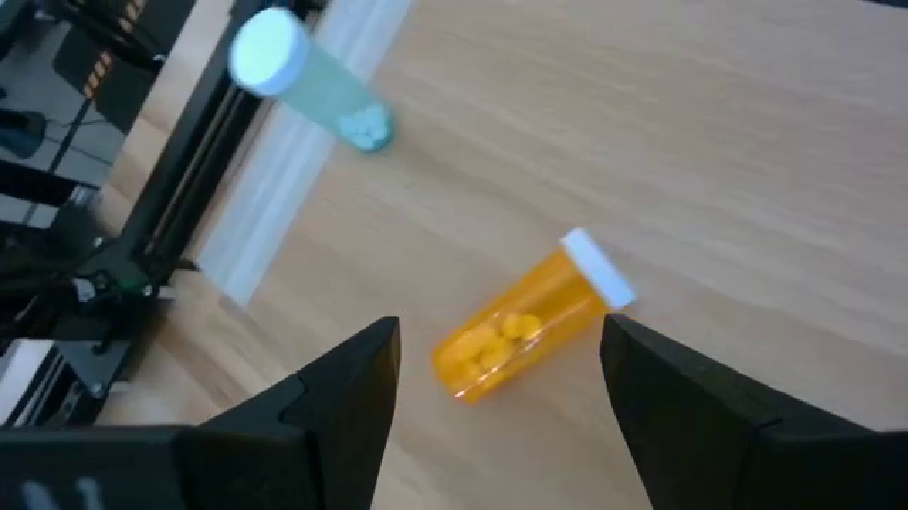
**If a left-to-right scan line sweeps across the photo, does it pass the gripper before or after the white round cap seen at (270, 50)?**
after

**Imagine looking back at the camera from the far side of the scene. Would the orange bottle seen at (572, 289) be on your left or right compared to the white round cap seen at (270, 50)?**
left

